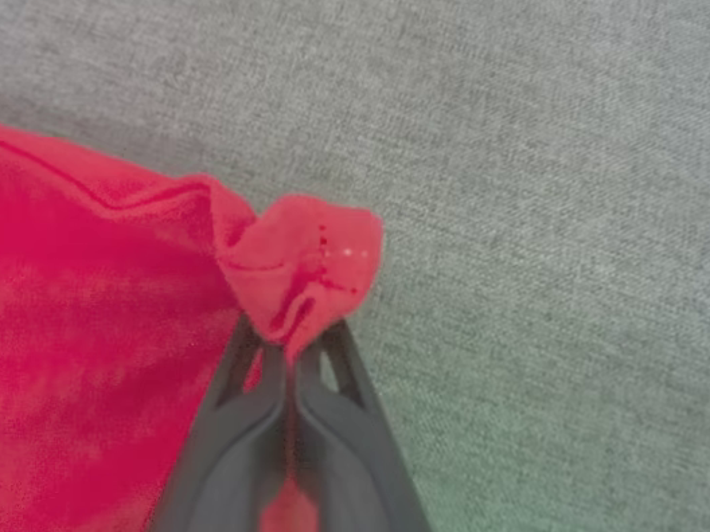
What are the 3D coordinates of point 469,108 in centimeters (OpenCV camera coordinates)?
(2.8, -3.8, 16.3)

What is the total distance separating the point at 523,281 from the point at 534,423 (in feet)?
0.099

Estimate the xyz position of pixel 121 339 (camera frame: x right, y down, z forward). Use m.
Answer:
(-0.046, 0.015, 0.129)

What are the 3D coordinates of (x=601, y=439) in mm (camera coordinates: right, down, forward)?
(51, 36, 152)

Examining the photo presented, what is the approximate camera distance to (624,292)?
0.523 feet

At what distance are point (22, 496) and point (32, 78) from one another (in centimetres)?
9.0

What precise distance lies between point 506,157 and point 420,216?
27 millimetres

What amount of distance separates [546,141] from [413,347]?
6.1cm

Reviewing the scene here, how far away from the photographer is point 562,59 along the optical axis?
0.171 meters

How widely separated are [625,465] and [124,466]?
10.3cm

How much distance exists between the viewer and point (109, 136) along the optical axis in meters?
0.144

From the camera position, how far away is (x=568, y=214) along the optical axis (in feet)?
0.528

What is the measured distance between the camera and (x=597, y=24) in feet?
0.578

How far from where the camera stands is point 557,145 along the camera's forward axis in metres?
0.165

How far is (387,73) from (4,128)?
8.9 cm

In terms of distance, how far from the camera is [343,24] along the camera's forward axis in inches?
6.37

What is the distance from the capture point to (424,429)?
14.4 centimetres

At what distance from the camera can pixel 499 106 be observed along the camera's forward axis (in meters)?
0.164
